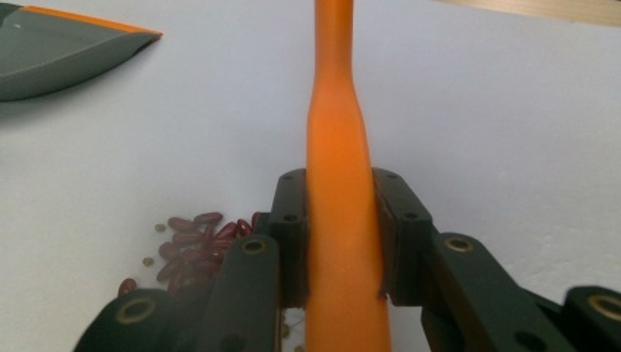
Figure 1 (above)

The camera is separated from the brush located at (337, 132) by 8.4 cm.
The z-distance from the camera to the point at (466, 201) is 17.9 cm.
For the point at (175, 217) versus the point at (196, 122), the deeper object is the point at (196, 122).
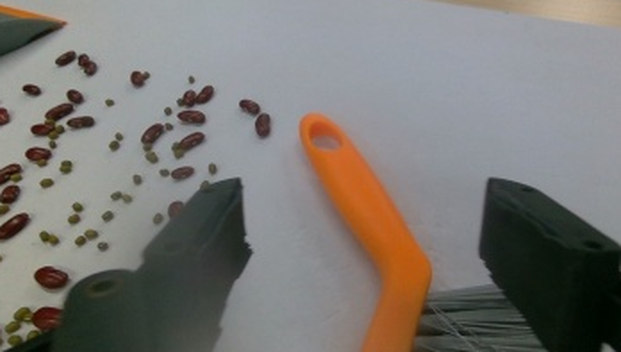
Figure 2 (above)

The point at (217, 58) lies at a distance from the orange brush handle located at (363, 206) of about 18.1 cm.
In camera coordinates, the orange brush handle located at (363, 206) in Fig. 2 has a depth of 16.9 cm.
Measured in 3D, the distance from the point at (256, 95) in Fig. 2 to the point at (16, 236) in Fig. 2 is 14.8 cm.
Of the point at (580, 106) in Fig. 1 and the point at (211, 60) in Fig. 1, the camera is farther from the point at (211, 60) in Fig. 1.
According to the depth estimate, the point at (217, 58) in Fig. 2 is 29.0 cm from the camera.
